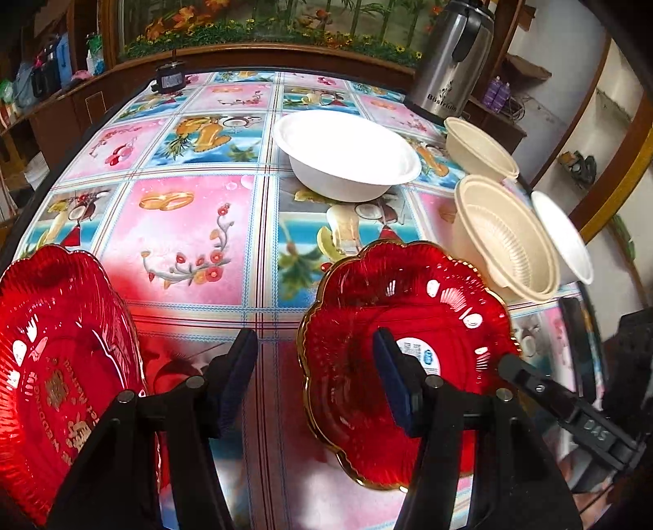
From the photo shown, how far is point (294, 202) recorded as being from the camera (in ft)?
0.680

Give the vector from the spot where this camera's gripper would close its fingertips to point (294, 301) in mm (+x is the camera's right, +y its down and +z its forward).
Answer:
(-12, -13, 29)

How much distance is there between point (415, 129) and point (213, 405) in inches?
17.78

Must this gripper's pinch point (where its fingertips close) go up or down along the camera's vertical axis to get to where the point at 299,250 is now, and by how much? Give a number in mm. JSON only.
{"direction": "up", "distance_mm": 47}

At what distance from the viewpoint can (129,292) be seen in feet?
0.460

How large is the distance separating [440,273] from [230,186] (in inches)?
7.28

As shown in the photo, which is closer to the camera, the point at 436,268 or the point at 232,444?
the point at 232,444

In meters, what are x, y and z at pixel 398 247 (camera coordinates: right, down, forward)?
(0.054, -0.013, 0.155)

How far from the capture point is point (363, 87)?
0.448 m

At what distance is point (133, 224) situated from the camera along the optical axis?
169 millimetres

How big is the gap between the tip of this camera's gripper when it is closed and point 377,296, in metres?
0.052

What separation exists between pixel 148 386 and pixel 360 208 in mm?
212

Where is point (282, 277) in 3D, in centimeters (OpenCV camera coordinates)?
(-2.1, 0.7, 16.8)

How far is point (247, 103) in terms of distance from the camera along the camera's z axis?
12.34 inches

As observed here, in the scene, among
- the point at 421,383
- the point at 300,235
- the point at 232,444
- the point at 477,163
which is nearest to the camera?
the point at 421,383

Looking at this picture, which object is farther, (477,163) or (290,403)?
(477,163)

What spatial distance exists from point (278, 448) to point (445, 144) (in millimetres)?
434

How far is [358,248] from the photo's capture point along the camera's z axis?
19.2cm

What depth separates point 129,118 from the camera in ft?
0.883

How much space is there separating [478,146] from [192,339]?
1.635 feet

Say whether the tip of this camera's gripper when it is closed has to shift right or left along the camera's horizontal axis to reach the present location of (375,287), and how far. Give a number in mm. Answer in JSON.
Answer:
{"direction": "right", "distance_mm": 39}

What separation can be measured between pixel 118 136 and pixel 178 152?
0.470 feet

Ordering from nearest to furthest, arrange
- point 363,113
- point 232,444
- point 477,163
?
point 232,444 → point 477,163 → point 363,113

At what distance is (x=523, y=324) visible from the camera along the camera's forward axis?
180 mm

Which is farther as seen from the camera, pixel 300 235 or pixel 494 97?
pixel 494 97

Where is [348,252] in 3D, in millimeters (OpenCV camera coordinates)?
(26, -11, 188)

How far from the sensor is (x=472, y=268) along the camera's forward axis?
154mm
